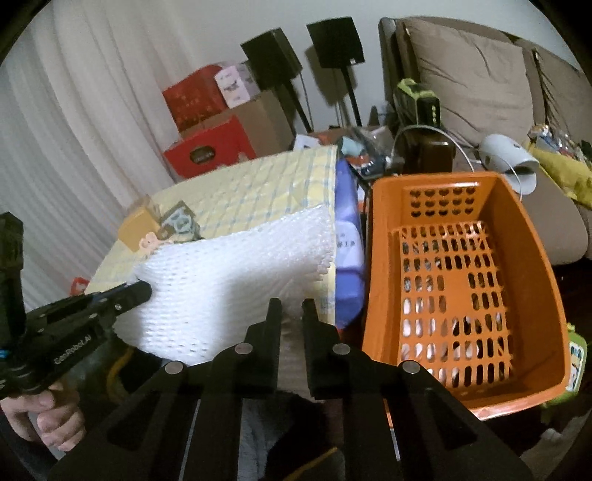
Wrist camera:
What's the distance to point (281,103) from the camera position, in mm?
I'd estimate 934 mm.

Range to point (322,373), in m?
I'd say 0.070 m.

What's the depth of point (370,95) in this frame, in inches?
34.6 in from the camera.

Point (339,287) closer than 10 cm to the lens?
no

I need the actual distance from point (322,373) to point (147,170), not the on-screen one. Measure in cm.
They're about 81.5 cm apart.

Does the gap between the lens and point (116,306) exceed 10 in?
no

